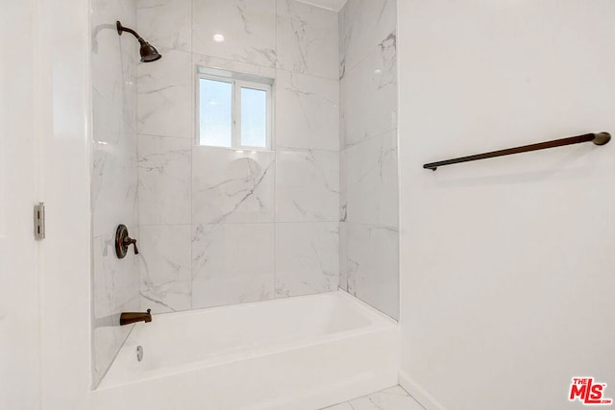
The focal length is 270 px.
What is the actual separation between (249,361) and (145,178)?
49.7 inches

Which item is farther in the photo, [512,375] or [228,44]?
[228,44]

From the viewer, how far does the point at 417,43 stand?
4.83ft

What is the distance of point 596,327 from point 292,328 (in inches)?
65.0

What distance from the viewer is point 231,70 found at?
1.94 metres

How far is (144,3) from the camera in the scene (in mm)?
1723

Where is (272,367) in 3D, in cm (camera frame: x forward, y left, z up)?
(132, 17, -78)

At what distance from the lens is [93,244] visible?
104cm

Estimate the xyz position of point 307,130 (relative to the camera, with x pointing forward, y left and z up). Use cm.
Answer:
(215, 0, 59)

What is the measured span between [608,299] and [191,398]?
153 cm

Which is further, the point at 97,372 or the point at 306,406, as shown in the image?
the point at 306,406

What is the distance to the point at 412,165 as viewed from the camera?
1.53 meters

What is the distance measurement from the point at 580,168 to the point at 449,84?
67cm

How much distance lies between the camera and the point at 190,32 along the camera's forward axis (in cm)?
183

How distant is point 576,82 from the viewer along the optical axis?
842 mm

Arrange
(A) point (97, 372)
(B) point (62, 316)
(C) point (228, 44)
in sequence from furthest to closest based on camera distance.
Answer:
(C) point (228, 44) > (A) point (97, 372) > (B) point (62, 316)

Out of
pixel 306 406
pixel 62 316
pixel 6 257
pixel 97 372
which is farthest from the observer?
pixel 306 406

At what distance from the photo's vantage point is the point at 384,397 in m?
1.50

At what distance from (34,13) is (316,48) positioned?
1770mm

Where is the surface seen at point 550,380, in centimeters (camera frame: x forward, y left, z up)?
(91, -81, -59)

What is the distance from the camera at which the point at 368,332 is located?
153 centimetres

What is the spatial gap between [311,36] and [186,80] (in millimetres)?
1028

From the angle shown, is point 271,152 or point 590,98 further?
point 271,152
